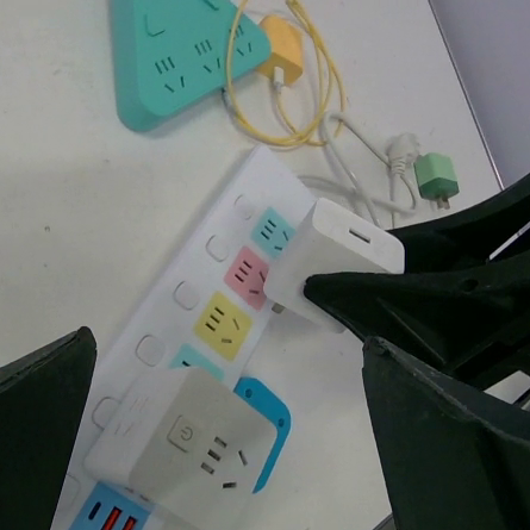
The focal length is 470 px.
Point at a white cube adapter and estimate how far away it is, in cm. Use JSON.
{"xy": [182, 441], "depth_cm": 20.1}
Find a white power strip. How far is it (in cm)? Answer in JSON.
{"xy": [204, 316], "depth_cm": 29.3}
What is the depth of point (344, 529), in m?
0.353
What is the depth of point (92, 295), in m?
0.286
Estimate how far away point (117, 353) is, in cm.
25.7
